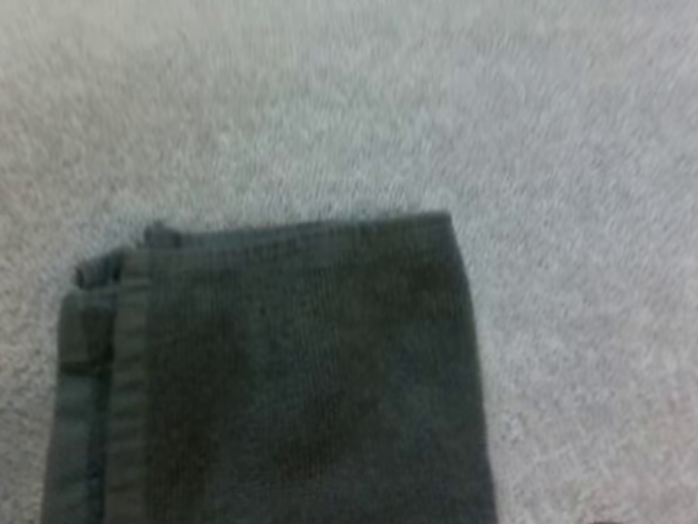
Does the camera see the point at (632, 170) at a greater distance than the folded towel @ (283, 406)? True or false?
True
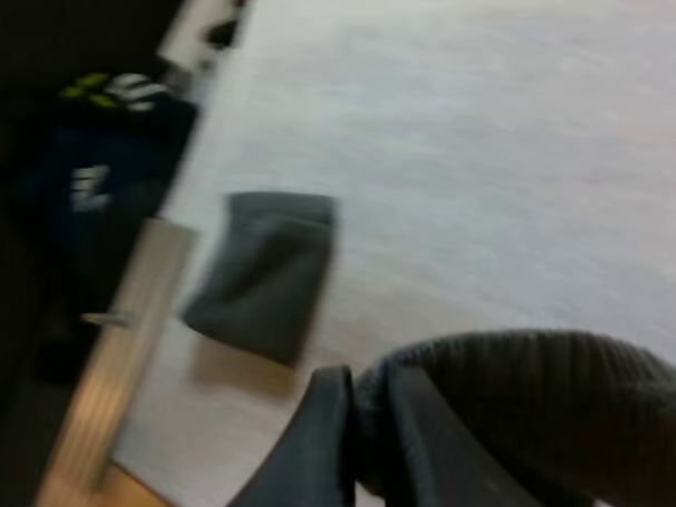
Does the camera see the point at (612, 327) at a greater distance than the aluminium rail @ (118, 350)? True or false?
False
